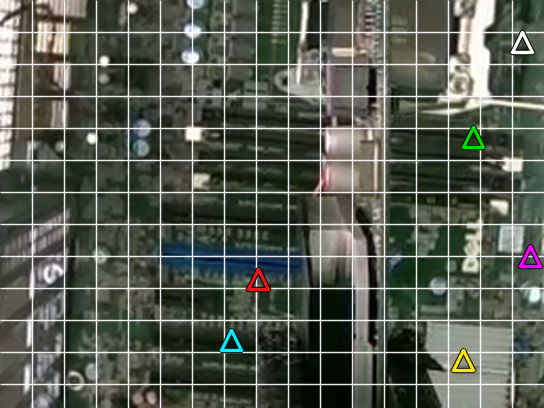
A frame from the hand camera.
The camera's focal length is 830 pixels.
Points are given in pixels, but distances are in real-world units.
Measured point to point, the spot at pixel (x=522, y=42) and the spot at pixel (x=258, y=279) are 17.0 cm apart.
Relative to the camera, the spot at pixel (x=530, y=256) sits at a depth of 39.8 cm.
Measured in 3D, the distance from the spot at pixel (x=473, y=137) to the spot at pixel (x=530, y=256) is 6.5 cm.
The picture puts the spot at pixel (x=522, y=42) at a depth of 37.9 cm.
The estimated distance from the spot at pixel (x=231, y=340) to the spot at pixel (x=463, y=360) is 11.3 cm.
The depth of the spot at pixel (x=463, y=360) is 40.3 cm.
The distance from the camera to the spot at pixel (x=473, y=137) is 38.7 cm.
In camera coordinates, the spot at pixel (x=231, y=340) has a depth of 41.3 cm.
